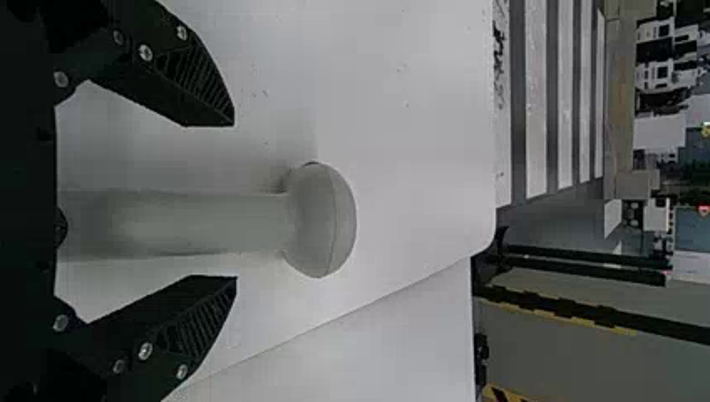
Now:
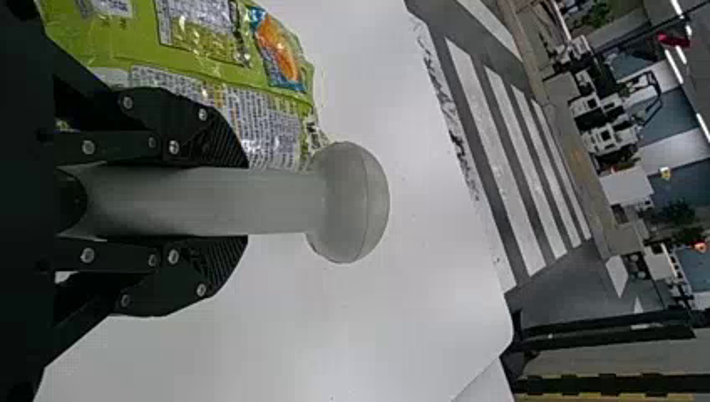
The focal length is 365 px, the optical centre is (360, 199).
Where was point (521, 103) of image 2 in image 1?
[585, 10]
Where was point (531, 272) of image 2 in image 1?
[529, 195]
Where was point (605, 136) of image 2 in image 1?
[661, 73]
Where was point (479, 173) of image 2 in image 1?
[511, 80]
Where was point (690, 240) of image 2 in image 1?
[696, 201]
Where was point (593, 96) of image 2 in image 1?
[669, 22]
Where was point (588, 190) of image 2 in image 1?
[618, 128]
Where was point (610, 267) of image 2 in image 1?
[607, 208]
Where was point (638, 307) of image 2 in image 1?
[618, 250]
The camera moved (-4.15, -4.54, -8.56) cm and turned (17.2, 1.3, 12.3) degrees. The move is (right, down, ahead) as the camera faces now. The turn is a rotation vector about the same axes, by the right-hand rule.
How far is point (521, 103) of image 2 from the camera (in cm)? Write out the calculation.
Match in image 1: (585, 10)
Lens distortion: small
Without the rotation = (585, 10) rotated by (-17.2, -1.3, -12.3) degrees = (521, 98)
Shift in y = 98 - 103 = -5 px, too small to triangulate
Depth ≈ 489.2 cm
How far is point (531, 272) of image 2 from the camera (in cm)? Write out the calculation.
Match in image 1: (529, 195)
Lens distortion: small
Without the rotation = (529, 195) rotated by (-17.2, -1.3, -12.3) degrees = (531, 270)
Shift in y = 270 - 272 = -2 px, too small to triangulate
Depth ≈ 300.9 cm
